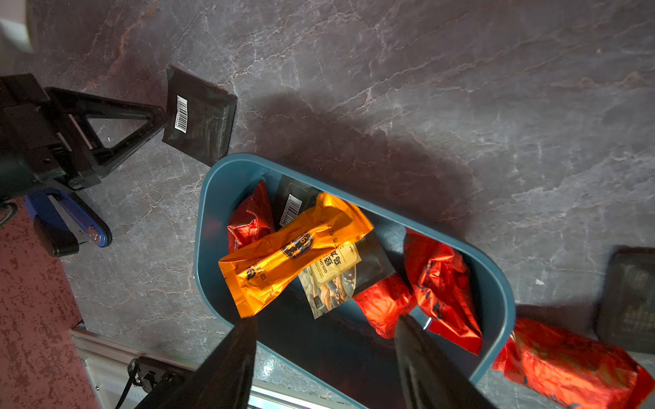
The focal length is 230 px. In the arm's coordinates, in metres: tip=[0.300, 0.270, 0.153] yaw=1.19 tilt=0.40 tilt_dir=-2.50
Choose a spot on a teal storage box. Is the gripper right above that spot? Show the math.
Teal storage box: pixel (209, 197)
Where the gripper would land: (369, 232)
Gap right in the picture ≈ -0.134 m
Gap up in the picture ≈ 0.024 m
Picture right, in the arm's axes = (cos(yaw), sin(yaw)) = (cos(1.19), sin(1.19)) = (0.372, 0.928)
Picture up, in the arm's axes = (-sin(yaw), cos(yaw)) = (-0.928, 0.372)
Move = gap right × picture right + gap up × picture up = -0.134 × (0.372, 0.928) + 0.024 × (-0.928, 0.372) = (-0.072, -0.115) m
New position = tip + move = (0.300, 0.270) + (-0.072, -0.115) = (0.228, 0.155) m
Length of the move = √((-0.072)² + (-0.115)²) = 0.136 m
Lined up (within 0.02 m)? 0.136 ≥ 0.02, so no
